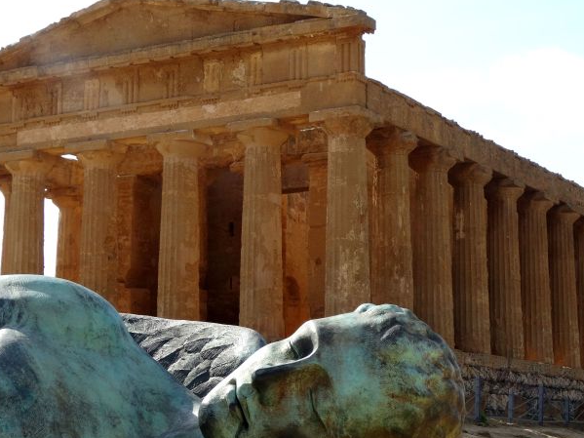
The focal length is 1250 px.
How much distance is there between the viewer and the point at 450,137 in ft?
89.0

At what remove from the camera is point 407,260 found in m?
24.7

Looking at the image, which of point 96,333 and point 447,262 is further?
point 447,262

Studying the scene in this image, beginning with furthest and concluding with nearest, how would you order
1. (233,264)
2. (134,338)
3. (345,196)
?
(233,264) > (345,196) > (134,338)

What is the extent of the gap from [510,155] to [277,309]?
8653 millimetres

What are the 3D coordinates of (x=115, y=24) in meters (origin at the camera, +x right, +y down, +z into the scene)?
(-3.71, -4.08, 26.45)

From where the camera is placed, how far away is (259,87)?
24.6 meters

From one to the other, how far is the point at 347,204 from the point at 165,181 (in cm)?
426

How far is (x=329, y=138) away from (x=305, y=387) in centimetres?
2183

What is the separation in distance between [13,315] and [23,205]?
84.1 feet

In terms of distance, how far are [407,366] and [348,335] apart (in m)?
0.12

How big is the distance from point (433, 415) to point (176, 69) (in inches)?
946

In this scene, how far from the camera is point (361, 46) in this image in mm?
23634

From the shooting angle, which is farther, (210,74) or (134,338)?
(210,74)

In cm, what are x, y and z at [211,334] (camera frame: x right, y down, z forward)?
(-18, 26, 284)

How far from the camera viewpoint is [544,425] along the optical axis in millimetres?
23926

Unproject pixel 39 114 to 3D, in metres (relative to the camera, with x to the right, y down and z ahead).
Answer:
(-5.51, -2.28, 27.51)

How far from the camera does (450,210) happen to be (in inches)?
1143

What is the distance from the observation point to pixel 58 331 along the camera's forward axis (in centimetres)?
239

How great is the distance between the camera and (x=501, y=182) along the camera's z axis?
29.6 meters

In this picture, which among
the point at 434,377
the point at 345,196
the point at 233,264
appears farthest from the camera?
the point at 233,264

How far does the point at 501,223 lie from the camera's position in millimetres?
29673

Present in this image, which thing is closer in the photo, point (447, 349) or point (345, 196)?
point (447, 349)
